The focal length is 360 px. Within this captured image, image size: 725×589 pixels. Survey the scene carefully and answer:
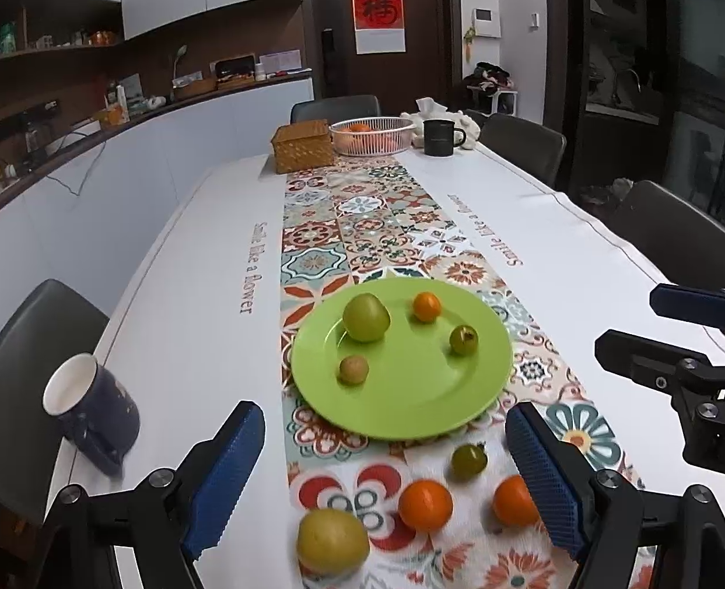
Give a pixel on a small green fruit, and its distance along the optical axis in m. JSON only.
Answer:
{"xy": [469, 461], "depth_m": 0.239}

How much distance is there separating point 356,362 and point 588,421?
0.227m

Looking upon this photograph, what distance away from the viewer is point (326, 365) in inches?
13.55

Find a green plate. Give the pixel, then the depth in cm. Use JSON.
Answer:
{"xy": [424, 403], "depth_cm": 30.3}

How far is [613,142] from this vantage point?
1.721 metres

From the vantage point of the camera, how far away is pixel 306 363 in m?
0.341

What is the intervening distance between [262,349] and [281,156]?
65.2 cm

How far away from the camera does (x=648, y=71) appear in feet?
5.942

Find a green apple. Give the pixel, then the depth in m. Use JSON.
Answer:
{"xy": [366, 317], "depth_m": 0.352}

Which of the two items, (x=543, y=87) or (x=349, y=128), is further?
(x=543, y=87)

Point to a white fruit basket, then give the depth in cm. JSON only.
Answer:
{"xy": [371, 135], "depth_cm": 90.7}

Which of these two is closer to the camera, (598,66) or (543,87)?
(543,87)

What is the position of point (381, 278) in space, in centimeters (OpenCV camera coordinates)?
(2.5, -2.1, 47.6)

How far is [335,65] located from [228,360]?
2.252 metres

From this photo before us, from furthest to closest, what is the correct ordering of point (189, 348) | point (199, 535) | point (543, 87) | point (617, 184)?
point (617, 184), point (543, 87), point (189, 348), point (199, 535)

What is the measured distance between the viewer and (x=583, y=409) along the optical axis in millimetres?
279

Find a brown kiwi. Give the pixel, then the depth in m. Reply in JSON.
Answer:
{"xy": [353, 368], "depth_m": 0.320}

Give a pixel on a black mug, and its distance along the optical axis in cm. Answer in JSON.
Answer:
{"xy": [441, 137], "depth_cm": 89.0}

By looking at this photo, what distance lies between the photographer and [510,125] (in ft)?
2.940

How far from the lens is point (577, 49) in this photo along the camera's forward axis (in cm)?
134.2

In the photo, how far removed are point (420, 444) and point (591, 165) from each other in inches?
88.79

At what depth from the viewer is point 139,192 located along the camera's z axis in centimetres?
137.8

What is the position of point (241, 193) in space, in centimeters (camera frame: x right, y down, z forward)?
(-29.8, -24.8, 82.5)
